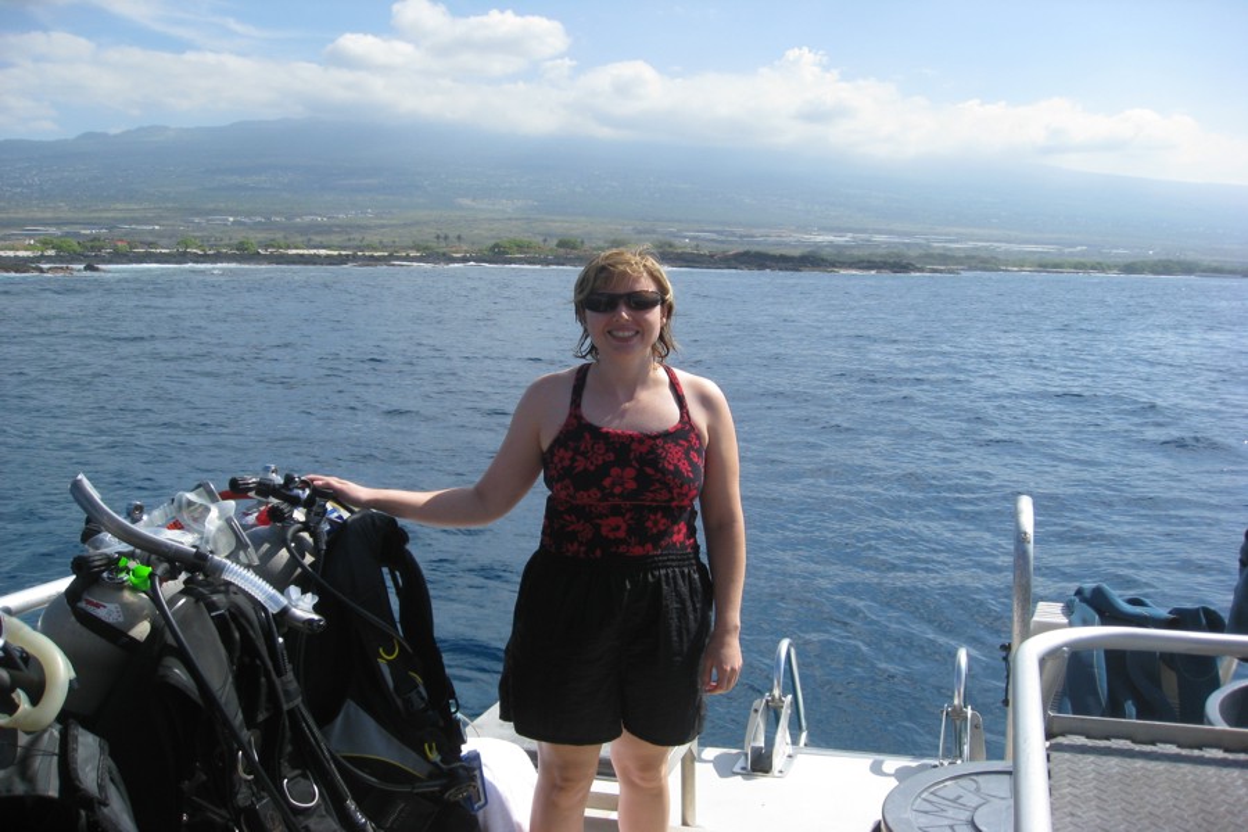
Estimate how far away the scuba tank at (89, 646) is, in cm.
199.1
